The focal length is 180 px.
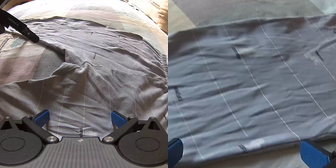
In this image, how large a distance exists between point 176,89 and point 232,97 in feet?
0.187

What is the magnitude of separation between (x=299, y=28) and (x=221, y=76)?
0.456 ft

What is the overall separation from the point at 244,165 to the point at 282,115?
6.2 cm

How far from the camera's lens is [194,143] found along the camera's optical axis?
14.8 cm

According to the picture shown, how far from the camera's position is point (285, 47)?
226 mm

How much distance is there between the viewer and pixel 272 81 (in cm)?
19.6

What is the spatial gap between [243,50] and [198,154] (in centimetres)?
12.4

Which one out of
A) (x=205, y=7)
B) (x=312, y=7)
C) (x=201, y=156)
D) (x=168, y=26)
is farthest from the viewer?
(x=312, y=7)

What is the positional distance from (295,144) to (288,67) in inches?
3.51

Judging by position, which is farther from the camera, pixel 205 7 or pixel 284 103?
pixel 205 7

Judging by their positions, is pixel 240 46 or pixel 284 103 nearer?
pixel 284 103

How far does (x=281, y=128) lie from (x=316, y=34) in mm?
156

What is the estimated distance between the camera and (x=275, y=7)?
0.887 feet

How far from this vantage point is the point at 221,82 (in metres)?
0.185

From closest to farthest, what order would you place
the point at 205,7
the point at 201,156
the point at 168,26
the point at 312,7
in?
the point at 201,156
the point at 168,26
the point at 205,7
the point at 312,7

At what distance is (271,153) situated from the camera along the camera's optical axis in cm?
15.6

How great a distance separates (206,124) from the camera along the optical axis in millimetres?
160

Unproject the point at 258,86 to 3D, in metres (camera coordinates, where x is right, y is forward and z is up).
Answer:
(0.007, 0.190, -0.002)

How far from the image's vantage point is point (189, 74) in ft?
0.600

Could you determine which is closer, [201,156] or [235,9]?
[201,156]

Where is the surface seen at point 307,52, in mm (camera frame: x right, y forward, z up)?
(72, 230, 42)

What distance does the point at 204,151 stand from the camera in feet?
0.479

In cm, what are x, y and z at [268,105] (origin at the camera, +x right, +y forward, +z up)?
(1.6, 18.1, -2.1)
